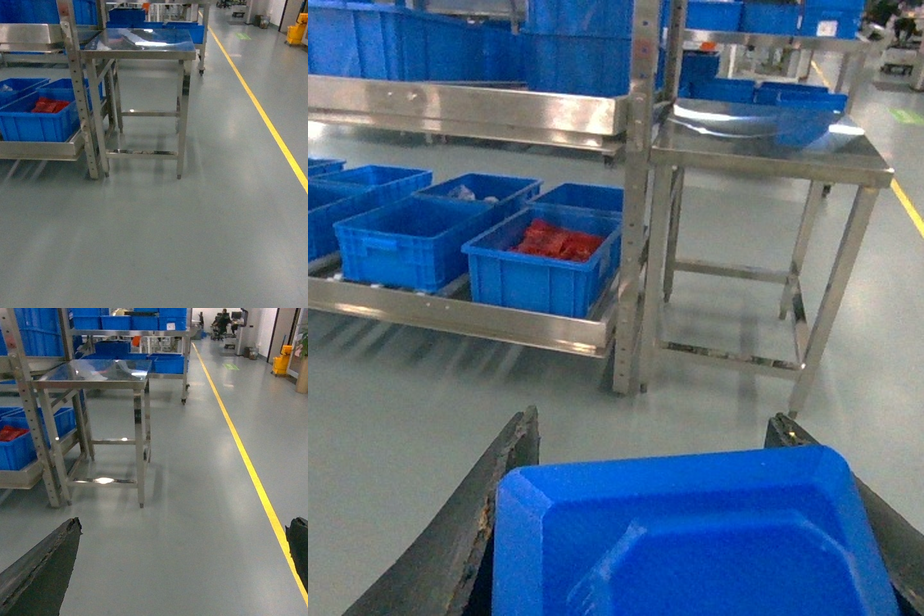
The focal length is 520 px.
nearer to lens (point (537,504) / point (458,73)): point (537,504)
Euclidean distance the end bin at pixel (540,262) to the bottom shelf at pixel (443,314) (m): 0.33
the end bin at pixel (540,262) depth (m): 1.30
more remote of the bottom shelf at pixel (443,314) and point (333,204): point (333,204)
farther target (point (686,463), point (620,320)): point (620,320)
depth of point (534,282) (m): 1.34
